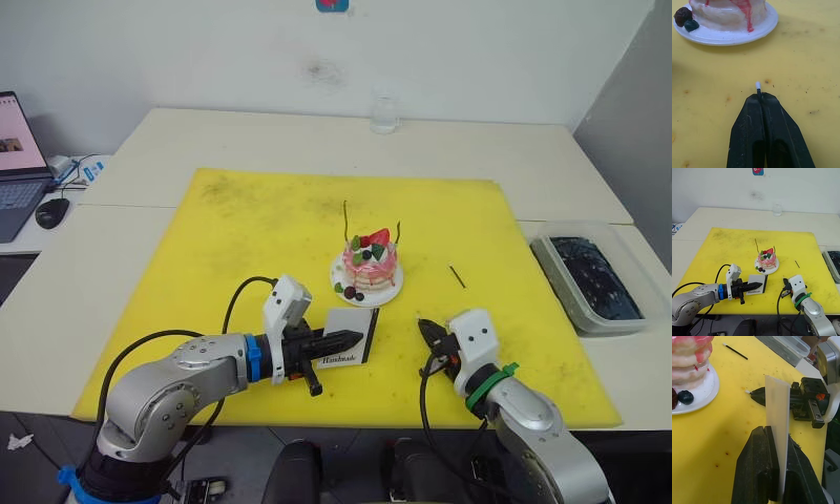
closer: point (x=699, y=5) or point (x=818, y=121): point (x=818, y=121)
the dark match at pixel (x=758, y=87) depth estimate: 10.9 centimeters
depth reading for point (x=757, y=115): 7.1 centimeters
nearer item, point (x=746, y=96) vs point (x=702, y=9): point (x=746, y=96)
point (x=767, y=78) z distance from camera: 11.7 centimeters
